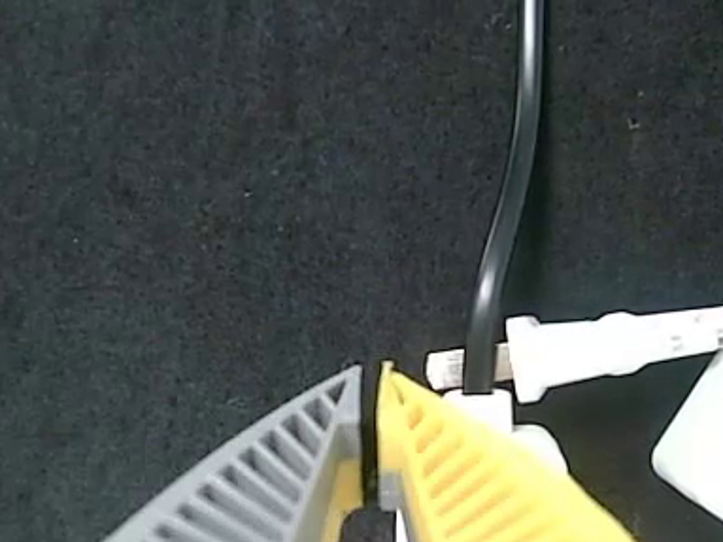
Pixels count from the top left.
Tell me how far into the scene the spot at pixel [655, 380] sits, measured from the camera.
Depth: 15.6 centimeters.

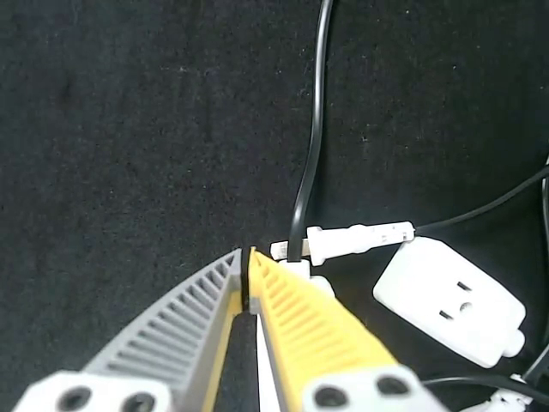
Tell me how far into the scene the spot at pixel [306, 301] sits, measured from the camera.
Depth: 10.3 centimeters.

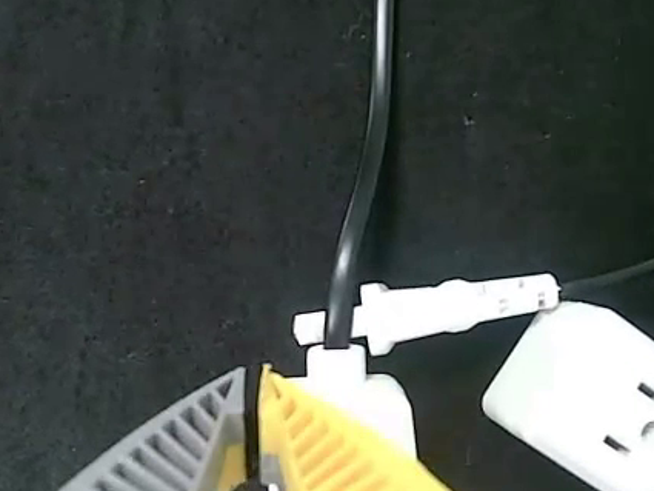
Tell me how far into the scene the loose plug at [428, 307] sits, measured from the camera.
Depth: 13.8 centimeters.

